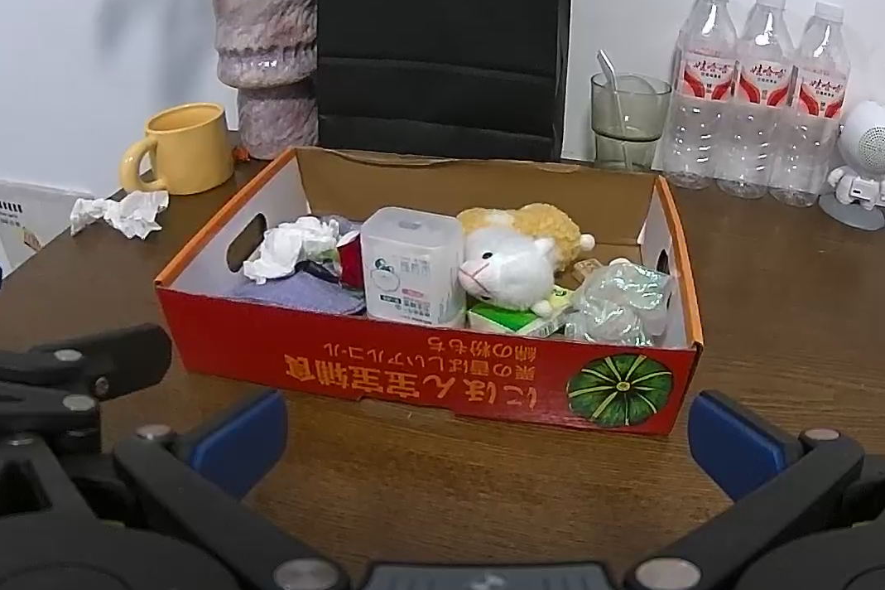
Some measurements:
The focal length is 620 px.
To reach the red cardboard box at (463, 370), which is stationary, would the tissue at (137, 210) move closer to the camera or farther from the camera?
closer
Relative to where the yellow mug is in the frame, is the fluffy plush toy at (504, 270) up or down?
down
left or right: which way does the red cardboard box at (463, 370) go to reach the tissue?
left
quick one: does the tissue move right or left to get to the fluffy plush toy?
right
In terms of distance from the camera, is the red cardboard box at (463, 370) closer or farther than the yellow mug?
closer
